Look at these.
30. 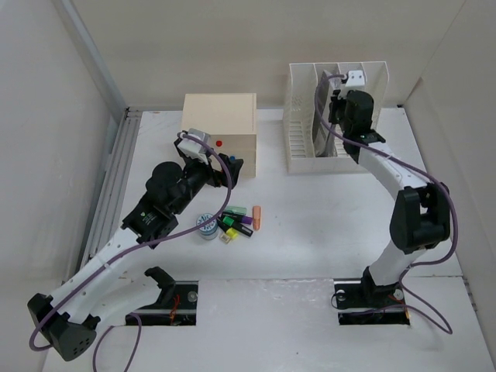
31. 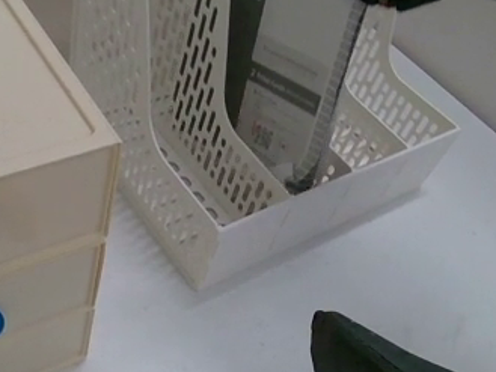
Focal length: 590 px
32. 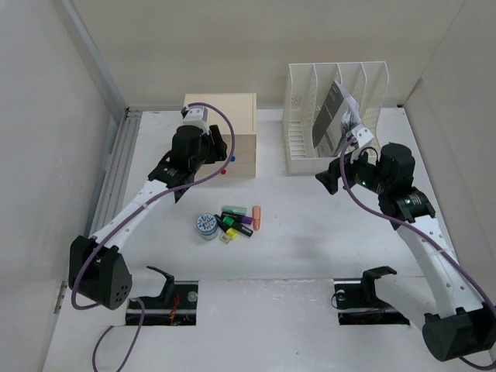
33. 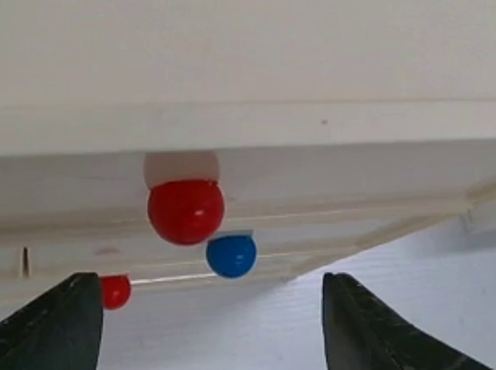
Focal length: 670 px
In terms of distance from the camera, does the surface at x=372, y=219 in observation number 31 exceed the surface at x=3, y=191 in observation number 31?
Yep.
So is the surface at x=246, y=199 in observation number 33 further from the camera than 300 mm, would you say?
Nope.
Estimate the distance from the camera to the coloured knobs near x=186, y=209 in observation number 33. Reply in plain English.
It's roughly 162 mm from the lens.
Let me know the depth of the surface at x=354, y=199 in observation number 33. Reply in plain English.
Estimated at 207 mm.
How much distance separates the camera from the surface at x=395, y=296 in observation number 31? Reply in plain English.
Depth: 598 mm.
